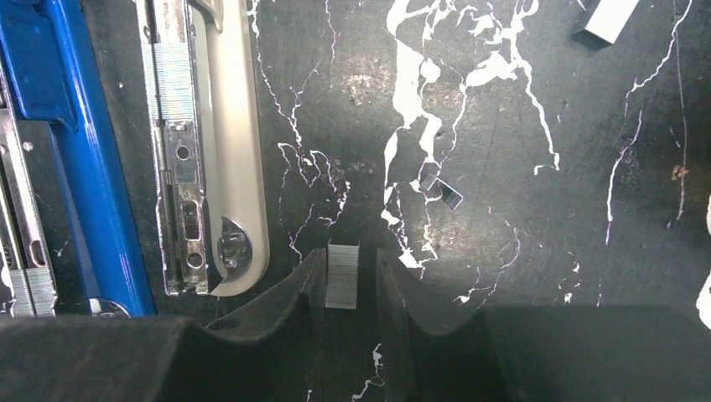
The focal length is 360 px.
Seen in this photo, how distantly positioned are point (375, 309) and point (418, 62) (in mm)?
103

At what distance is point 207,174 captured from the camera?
0.124 m

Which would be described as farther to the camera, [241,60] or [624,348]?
[241,60]

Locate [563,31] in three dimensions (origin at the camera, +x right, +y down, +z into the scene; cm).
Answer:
(7.8, -6.5, 13.5)

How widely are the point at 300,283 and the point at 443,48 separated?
0.101m

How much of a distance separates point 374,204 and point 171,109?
81mm

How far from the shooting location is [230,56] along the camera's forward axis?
5.13 inches

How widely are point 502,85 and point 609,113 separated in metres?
0.044

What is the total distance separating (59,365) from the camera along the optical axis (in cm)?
3.5

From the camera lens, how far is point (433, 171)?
0.480 feet

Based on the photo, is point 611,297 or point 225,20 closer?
point 225,20

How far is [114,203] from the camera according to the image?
5.70 inches

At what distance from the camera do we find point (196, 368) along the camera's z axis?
0.136ft

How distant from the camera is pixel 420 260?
0.504 ft

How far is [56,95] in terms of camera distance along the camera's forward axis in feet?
0.418

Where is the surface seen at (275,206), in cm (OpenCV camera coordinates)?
(-3.3, 0.1, 15.1)

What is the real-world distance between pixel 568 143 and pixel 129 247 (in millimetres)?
183

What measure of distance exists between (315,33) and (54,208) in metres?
0.114

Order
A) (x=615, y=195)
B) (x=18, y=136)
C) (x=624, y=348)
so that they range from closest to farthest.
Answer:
(x=624, y=348), (x=18, y=136), (x=615, y=195)

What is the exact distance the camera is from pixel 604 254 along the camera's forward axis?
151 millimetres

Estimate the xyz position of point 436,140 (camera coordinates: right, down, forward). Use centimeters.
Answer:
(3.2, -2.6, 14.4)

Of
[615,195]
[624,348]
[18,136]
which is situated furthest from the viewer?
[615,195]

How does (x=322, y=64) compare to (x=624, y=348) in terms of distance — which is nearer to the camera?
(x=624, y=348)
